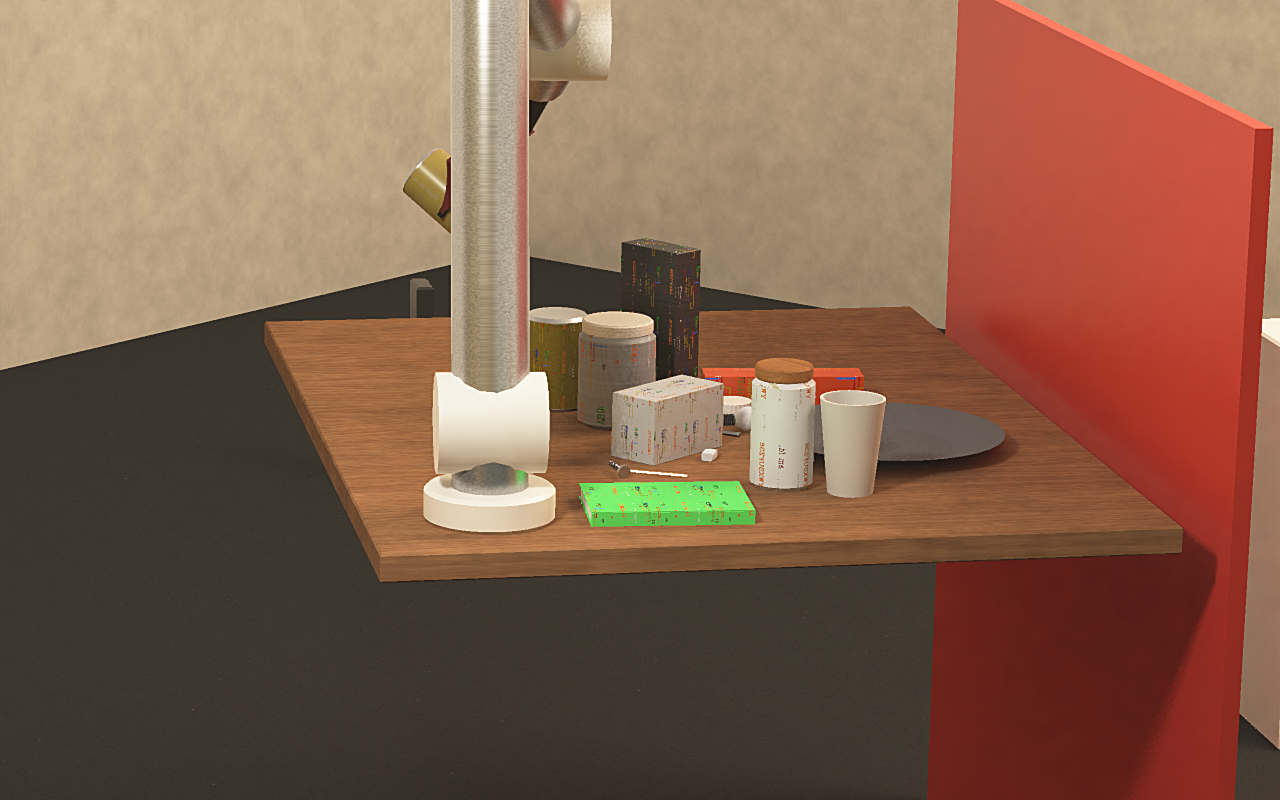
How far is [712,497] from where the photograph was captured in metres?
4.165

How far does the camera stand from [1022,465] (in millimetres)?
4384

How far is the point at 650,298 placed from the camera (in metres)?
4.600

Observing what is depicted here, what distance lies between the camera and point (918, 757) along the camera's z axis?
5538 millimetres

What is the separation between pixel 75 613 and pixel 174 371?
1.630m

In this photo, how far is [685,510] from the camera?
4113 mm

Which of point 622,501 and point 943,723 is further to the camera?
point 943,723

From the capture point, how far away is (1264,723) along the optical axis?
564.6cm

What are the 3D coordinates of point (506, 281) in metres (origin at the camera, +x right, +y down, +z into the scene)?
(-0.136, -0.121, 4.057)

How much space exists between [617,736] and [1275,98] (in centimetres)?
263.3

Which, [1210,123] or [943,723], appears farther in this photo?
[943,723]

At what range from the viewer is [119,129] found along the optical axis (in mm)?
7851

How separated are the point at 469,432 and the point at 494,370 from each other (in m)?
0.069

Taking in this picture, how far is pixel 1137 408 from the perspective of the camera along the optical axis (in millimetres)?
4442

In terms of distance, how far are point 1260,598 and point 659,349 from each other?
1.397 m

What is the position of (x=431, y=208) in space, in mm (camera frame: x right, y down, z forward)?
(-237, -217, 4505)

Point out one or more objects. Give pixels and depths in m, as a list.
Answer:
- cup (851, 440): 4.214 m
- book (666, 504): 4.134 m

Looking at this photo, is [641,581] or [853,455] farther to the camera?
[641,581]
